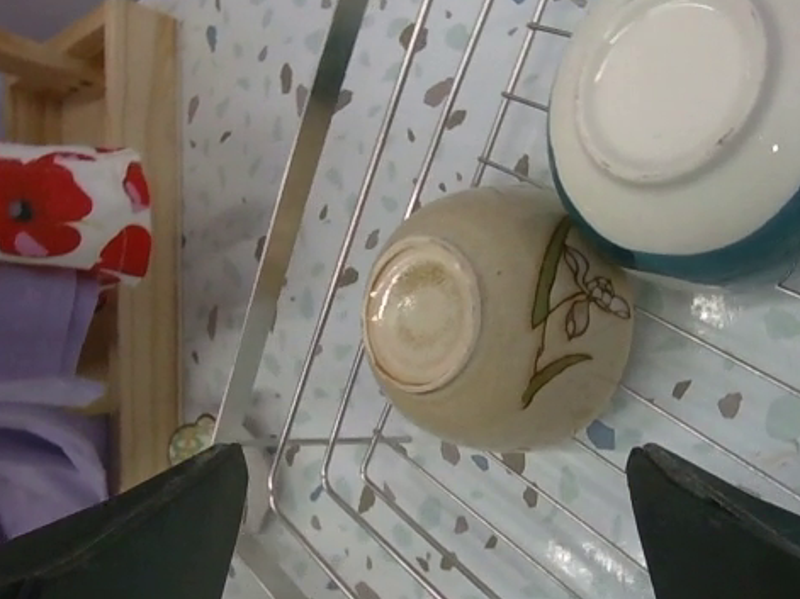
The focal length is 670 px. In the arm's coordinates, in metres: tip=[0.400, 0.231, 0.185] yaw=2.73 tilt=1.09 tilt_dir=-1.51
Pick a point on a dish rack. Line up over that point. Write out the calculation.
Dish rack: pixel (478, 582)
Where the gripper would land: (703, 436)
Offset right in the picture ~ -0.118 m
Offset up in the picture ~ -0.081 m
Picture right, in the arm's axes = (cos(yaw), sin(yaw)) = (cos(2.73), sin(2.73)) = (-0.916, 0.400)
Picture up, in the arm's axes = (-sin(yaw), cos(yaw)) = (-0.400, -0.916)
Move = offset right * picture right + offset up * picture up = -0.118 * (-0.916, 0.400) + (-0.081) * (-0.400, -0.916) = (0.140, 0.027) m
Target = tip + move = (0.400, 0.231) + (0.140, 0.027) = (0.540, 0.258) m
Distance to move = sqrt(0.140**2 + 0.027**2) = 0.143 m
Lined up before the move (within 0.02 m)? 0.143 >= 0.02, so no
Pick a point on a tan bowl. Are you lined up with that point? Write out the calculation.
Tan bowl: pixel (500, 324)
Where the gripper would land: (703, 436)
Offset right in the picture ~ -0.039 m
Offset up in the picture ~ 0.041 m
Picture right, in the arm's axes = (cos(yaw), sin(yaw)) = (cos(2.73), sin(2.73)) = (-0.916, 0.400)
Picture up, in the arm's axes = (-sin(yaw), cos(yaw)) = (-0.400, -0.916)
Move = offset right * picture right + offset up * picture up = -0.039 * (-0.916, 0.400) + 0.041 * (-0.400, -0.916) = (0.019, -0.053) m
Target = tip + move = (0.400, 0.231) + (0.019, -0.053) = (0.419, 0.178) m
Distance to move = sqrt(0.019**2 + (-0.053)**2) = 0.056 m
Lined up (within 0.02 m)? 0.056 >= 0.02, so no
